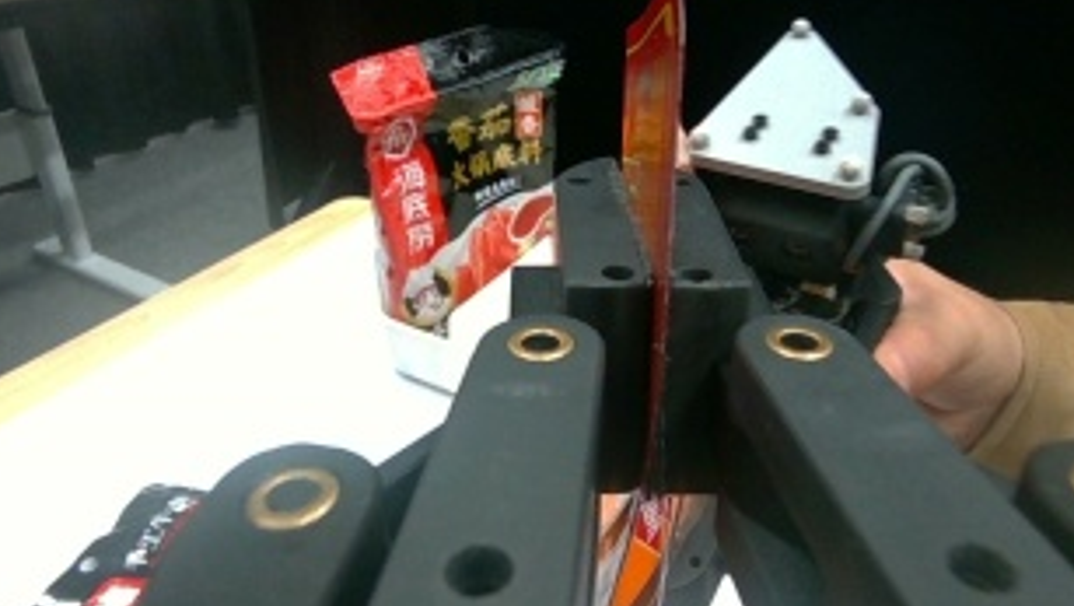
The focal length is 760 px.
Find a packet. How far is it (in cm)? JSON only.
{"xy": [446, 99], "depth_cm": 43.8}
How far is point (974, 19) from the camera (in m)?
0.75
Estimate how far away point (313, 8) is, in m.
1.41
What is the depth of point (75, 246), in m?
1.72
